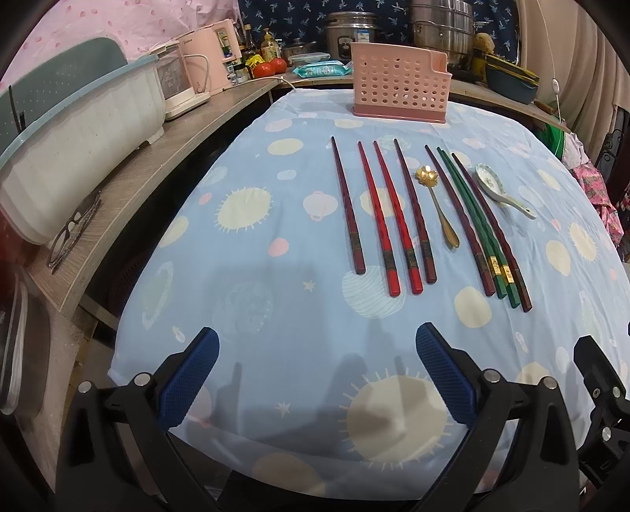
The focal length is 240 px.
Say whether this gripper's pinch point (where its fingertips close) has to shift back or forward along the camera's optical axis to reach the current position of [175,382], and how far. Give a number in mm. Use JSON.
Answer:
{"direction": "back", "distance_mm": 64}

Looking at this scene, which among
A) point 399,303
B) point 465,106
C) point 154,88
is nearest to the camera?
point 399,303

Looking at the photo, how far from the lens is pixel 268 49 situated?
31.23 inches

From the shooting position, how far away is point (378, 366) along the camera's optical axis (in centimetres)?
14.0

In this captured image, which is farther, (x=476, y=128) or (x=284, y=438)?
(x=476, y=128)

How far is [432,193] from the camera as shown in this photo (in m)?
0.24

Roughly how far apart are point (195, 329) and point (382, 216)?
0.19 meters

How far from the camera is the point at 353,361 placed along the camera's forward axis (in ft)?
0.47

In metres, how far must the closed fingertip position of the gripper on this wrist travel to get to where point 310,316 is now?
0.04

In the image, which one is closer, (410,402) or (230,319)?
(410,402)

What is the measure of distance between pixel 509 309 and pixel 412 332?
0.301 ft

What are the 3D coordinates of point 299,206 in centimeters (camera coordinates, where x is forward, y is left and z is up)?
(24.1, 1.7, 4.9)

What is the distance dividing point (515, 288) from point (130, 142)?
571 mm

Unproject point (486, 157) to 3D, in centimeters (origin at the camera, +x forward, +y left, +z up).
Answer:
(28.2, -26.3, 15.0)

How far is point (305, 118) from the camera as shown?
1.256 ft

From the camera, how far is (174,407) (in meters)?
0.06

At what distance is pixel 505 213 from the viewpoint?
0.691 feet

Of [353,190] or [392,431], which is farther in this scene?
[353,190]

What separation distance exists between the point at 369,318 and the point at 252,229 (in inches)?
5.41

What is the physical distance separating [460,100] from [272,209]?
72.1cm

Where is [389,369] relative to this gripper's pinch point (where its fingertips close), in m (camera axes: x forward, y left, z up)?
(0.007, -0.047, -0.038)

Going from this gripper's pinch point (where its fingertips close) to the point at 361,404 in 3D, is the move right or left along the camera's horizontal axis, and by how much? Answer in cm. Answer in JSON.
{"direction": "right", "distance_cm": 2.8}

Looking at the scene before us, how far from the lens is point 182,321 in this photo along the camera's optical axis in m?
0.17

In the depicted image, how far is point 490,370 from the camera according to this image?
62mm

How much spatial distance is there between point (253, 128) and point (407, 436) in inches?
18.66

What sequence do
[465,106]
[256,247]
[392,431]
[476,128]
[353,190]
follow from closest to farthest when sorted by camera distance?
[392,431] < [256,247] < [353,190] < [476,128] < [465,106]

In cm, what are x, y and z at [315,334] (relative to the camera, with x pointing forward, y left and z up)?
(16.0, 0.0, -5.4)
